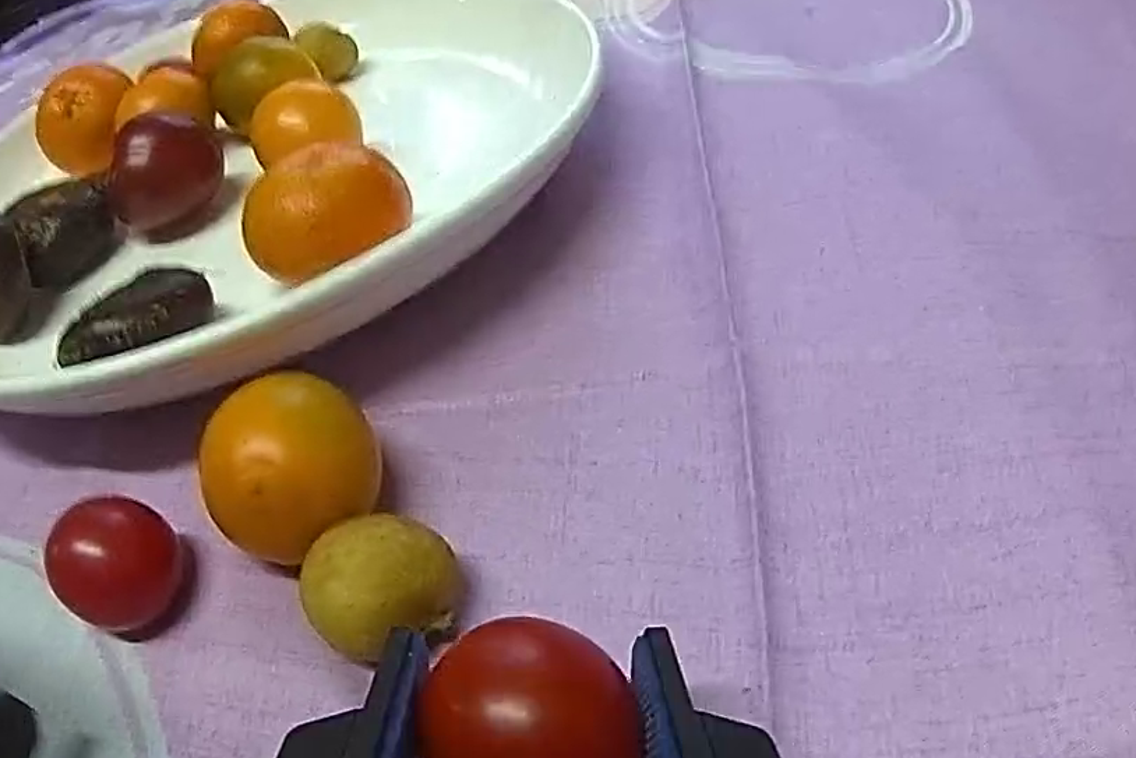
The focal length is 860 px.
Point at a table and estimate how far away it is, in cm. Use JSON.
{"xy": [1086, 394], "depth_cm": 16.2}
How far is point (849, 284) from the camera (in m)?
0.196
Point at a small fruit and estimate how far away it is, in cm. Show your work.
Pixel: (377, 585)
Edges: (305, 618), (452, 549)
Apparent size = √((452 − 305)² + (618 − 549)²) = 162 px
Real size ≈ 2.9 cm
Distance = focal length × real size / apparent size = 860 × 2.9 / 162 = 15.4 cm
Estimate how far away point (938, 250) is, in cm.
19.8
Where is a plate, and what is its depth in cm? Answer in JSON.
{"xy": [514, 101], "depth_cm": 27.0}
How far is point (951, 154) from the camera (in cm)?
22.2
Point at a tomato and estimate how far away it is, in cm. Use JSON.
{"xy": [112, 561], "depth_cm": 15.6}
